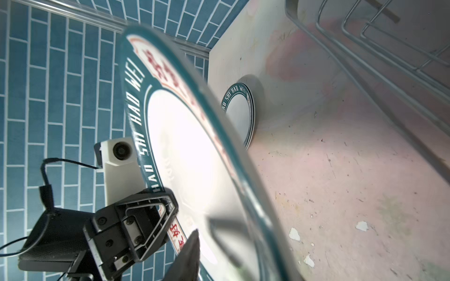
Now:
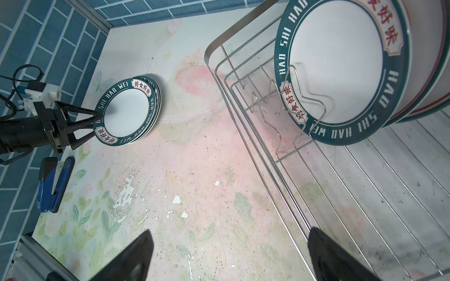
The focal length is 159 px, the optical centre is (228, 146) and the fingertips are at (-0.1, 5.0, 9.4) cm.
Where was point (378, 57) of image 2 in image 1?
out of view
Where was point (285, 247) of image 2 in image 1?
out of view
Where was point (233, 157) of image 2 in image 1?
[397, 177]
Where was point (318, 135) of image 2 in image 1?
out of view
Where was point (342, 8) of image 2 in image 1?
out of view
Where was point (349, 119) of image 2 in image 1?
out of view
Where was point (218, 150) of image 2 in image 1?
[353, 163]
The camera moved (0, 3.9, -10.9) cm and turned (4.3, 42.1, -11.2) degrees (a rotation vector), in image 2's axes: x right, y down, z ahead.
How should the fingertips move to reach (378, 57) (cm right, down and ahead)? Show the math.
Match in image 1: out of view, so can't triangulate
Depth: about 14.5 cm
Right of the camera: about 13.7 cm
Down from the camera: about -7.7 cm
From the fingertips = (right, down, depth) - fingertips = (13.7, -7.7, 14.5) - (-0.1, 5.0, 9.4) = (13.8, -12.7, 5.1) cm
Would closing now pinch that exact spot? no
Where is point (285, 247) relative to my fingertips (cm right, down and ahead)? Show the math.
Match in image 1: out of view, so can't triangulate
Depth: about 26.0 cm
Right of the camera: about 9.3 cm
Down from the camera: about 15.5 cm
From the fingertips = (right, down, depth) - fingertips = (9.3, 15.5, 26.0) - (-0.1, 5.0, 9.4) = (9.4, 10.5, 16.6) cm
Would closing now pinch that exact spot? no
